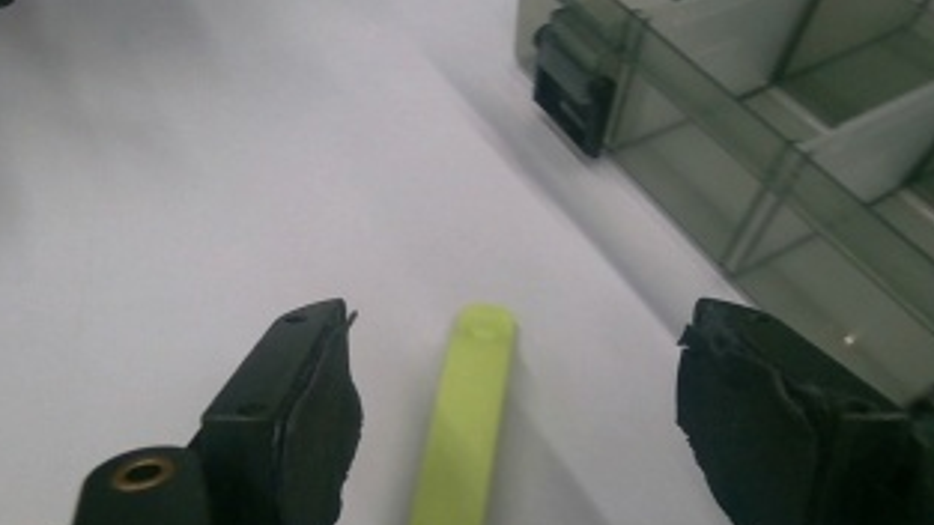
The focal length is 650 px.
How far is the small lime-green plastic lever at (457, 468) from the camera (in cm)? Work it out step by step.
Physical size ≈ 1.2 cm
Endpoints: (421, 462), (489, 474)
Apparent size = √((489 - 421)² + (474 - 462)²) = 69 px
Depth = focal length · physical size / apparent size = 650 · 1.2 / 69 = 11.3 cm
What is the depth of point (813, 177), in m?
0.12
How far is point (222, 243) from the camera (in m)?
0.16
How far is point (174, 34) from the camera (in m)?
0.21
